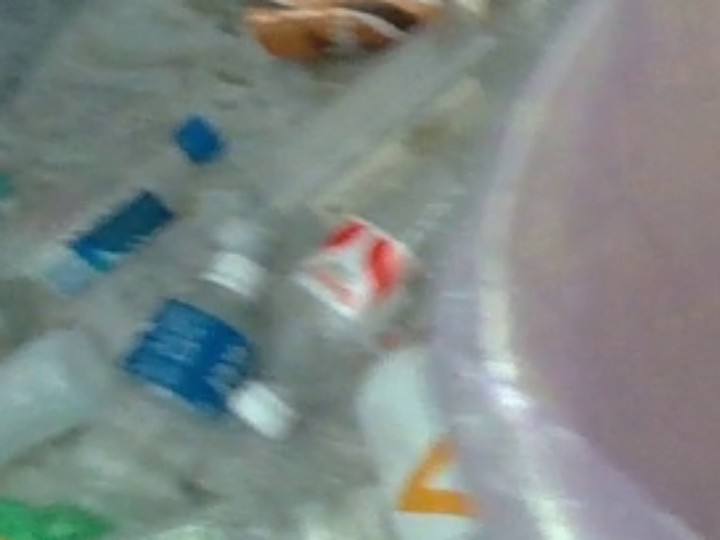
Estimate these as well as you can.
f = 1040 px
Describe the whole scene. A blurry view shows a jumble of clear plastic bottles and other litter, some with blue or red and white labels. A large, smooth, pinkish-purple curved surface with a pale rim fills the right side. There is something orange-brown at the top and something green in the bottom left corner.
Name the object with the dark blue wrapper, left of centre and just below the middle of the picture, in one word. Bottle
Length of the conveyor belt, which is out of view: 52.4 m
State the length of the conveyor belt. The conveyor belt is 52.4 m long.
is the spot located at (692, 223) nearer to camera compared to the spot at (422, 496) yes
Does the spot at (289, 342) or the spot at (186, 86) sit farther from the camera? the spot at (186, 86)
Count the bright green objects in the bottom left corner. There is one bright green object in the bottom left corner.
